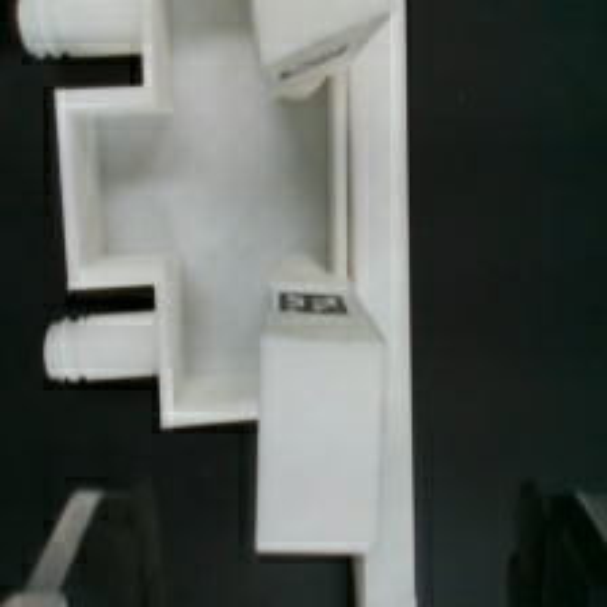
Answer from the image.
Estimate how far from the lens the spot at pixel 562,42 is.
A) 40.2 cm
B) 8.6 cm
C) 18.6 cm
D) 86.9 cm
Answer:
C
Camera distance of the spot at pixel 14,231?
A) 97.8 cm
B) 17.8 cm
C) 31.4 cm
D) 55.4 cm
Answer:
B
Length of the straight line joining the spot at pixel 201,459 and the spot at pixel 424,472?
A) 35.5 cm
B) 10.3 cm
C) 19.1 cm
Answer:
B
